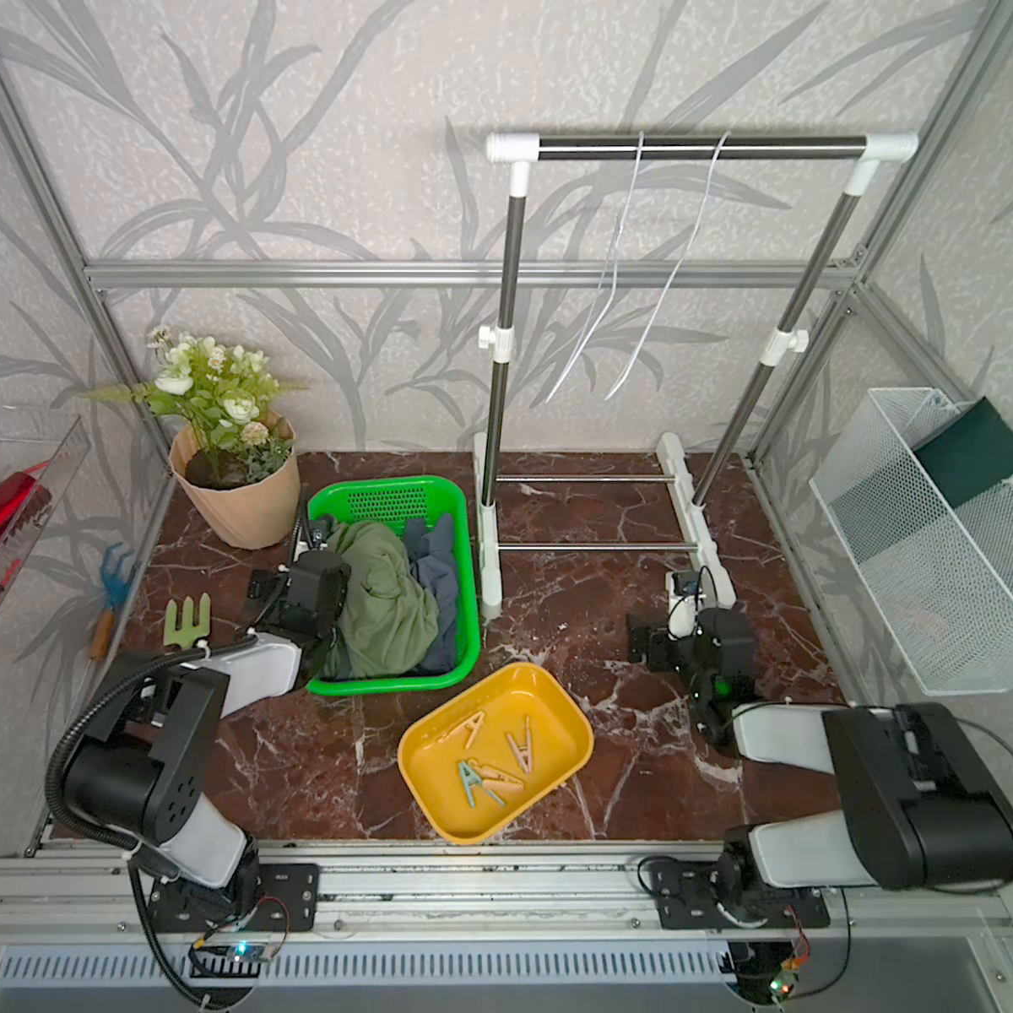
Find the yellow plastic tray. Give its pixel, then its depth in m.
(497, 742), 0.864 m
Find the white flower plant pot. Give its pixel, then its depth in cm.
(231, 435), 96.8 cm
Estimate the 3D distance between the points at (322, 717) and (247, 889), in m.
0.255
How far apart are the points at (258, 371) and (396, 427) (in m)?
0.330
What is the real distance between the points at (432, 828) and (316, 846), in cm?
17.4
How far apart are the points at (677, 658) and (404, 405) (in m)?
0.659
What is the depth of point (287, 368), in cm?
112.4
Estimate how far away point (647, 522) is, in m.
1.129
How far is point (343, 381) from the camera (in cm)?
114.6
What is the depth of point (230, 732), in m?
0.885
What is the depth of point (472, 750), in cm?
85.6
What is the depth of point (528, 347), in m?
1.095
